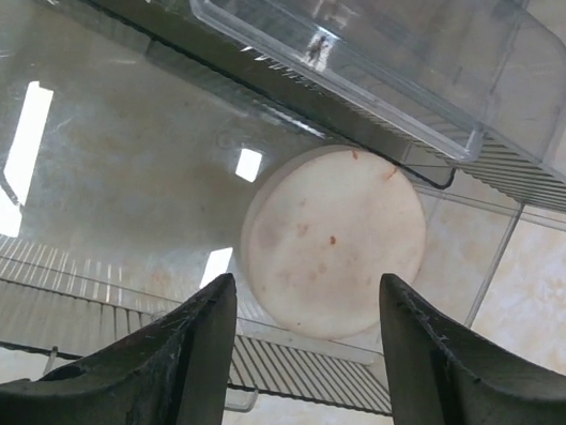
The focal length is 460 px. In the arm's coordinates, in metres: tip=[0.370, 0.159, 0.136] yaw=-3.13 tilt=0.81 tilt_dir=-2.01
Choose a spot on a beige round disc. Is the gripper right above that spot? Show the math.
Beige round disc: pixel (334, 232)
Where the gripper would land: (263, 251)
Gap right in the image ~ 0.032 m
Gap up in the image ~ 0.005 m
Image right, in the arm's axes = (cos(yaw), sin(yaw)) = (cos(-3.13), sin(-3.13)) = (-1.000, -0.012)
Image up, in the arm's axes = (-sin(yaw), cos(yaw)) = (0.012, -1.000)
Move = gap right * image right + gap up * image up = 0.032 * (-1.000, -0.012) + 0.005 * (0.012, -1.000) = (-0.032, -0.005) m
New position = tip + move = (0.370, 0.159) + (-0.032, -0.005) = (0.338, 0.154) m
Distance to move = sqrt((-0.032)**2 + (-0.005)**2) = 0.032 m
Lined up (within 0.02 m)? 0.032 >= 0.02, so no
